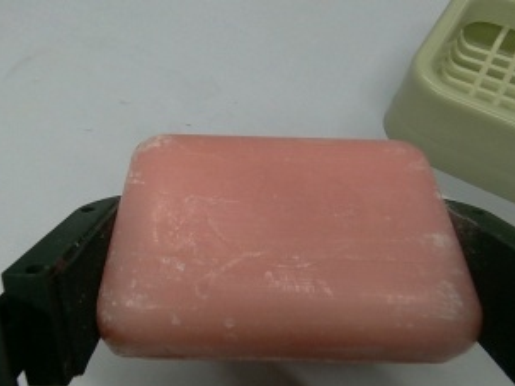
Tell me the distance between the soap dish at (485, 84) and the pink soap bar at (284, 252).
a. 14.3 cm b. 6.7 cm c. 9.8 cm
a
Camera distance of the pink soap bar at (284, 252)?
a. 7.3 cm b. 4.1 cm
a
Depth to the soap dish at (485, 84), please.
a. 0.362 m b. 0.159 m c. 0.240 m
b
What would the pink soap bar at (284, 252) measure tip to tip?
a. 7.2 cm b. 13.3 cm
a
